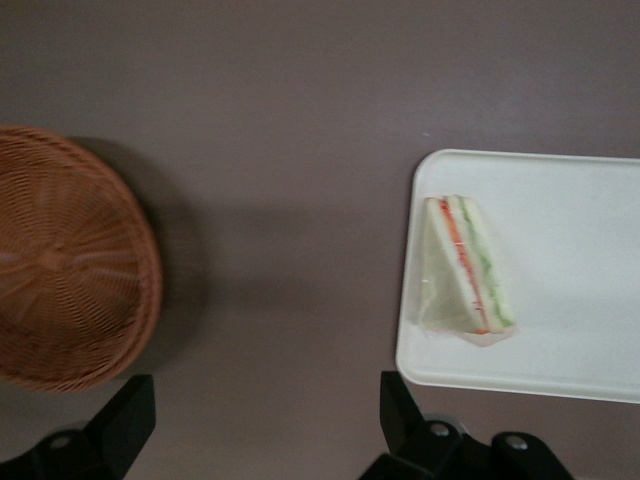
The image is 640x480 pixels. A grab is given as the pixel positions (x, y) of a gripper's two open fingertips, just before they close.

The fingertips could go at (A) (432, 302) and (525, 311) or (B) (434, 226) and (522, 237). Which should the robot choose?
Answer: A

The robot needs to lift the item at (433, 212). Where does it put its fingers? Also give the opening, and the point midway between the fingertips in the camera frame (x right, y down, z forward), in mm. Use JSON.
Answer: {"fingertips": [[434, 286], [517, 277]], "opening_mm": 78, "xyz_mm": [146, 35, 369]}

